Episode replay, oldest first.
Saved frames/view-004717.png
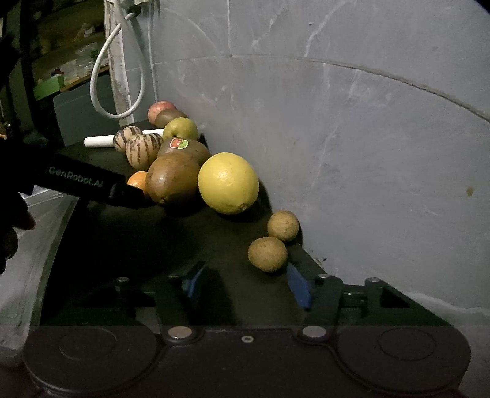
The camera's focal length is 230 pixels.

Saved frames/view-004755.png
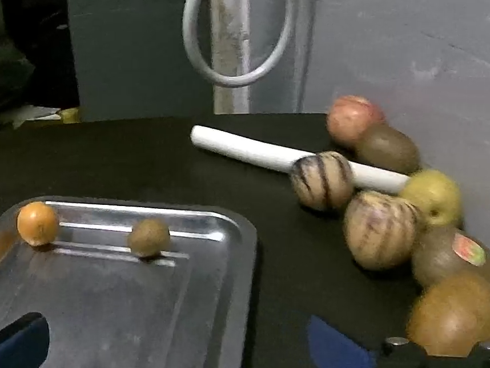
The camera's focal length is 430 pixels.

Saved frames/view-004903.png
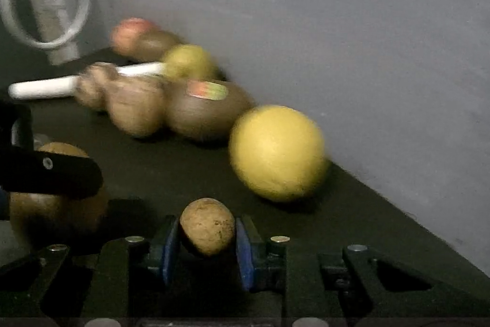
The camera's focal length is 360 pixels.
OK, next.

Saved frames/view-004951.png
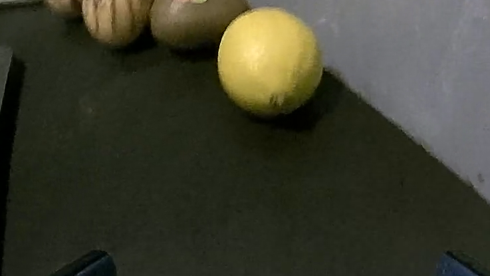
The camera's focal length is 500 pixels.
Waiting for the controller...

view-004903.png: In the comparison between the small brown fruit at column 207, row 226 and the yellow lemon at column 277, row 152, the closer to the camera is the small brown fruit.
